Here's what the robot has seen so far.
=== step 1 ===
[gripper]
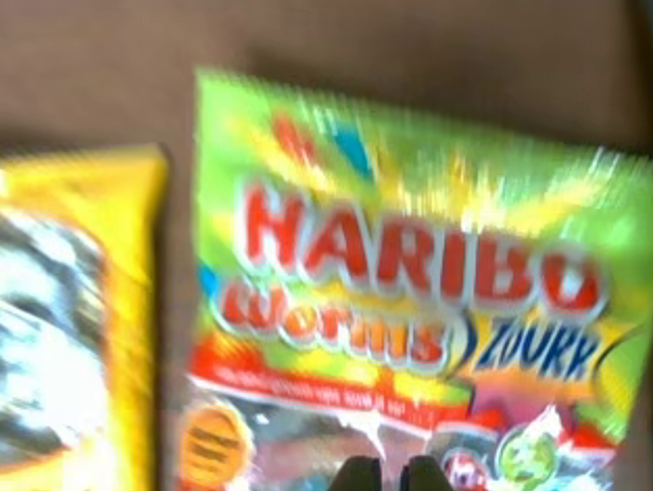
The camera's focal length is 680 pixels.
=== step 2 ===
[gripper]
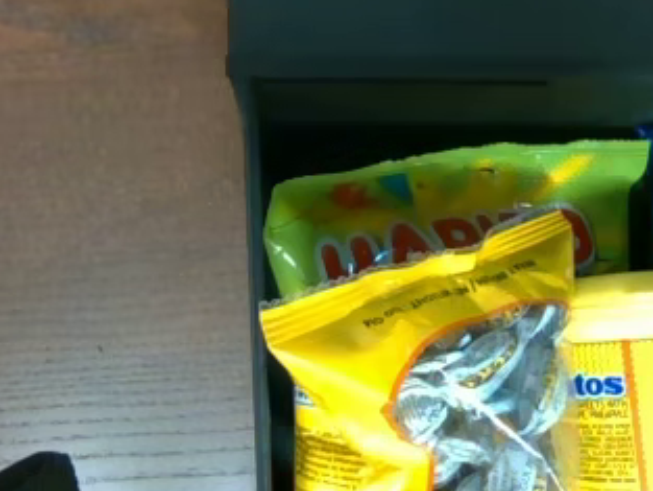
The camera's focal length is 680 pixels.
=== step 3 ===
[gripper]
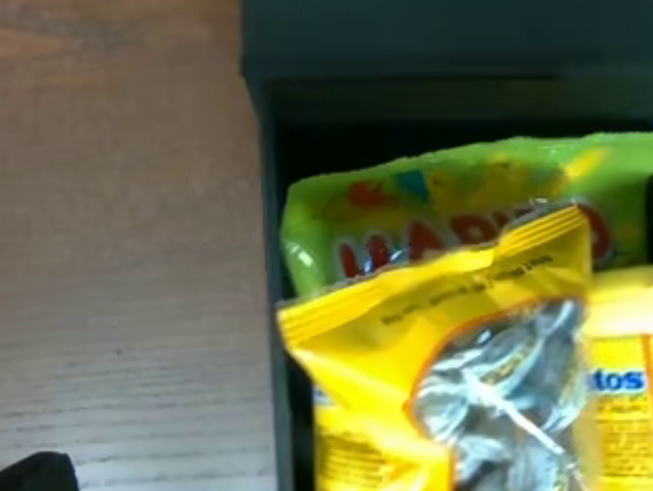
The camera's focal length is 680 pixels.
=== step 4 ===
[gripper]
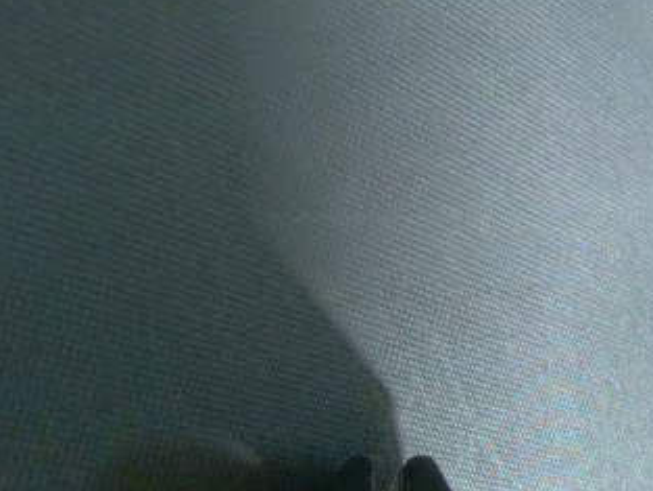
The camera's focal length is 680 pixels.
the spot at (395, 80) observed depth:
4.1 in
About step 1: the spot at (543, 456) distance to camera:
7.2 in
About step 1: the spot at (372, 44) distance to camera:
8.0 in
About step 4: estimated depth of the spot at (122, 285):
3.3 in
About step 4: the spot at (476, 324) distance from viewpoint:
4.2 in
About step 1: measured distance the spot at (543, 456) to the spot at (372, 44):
5.1 in
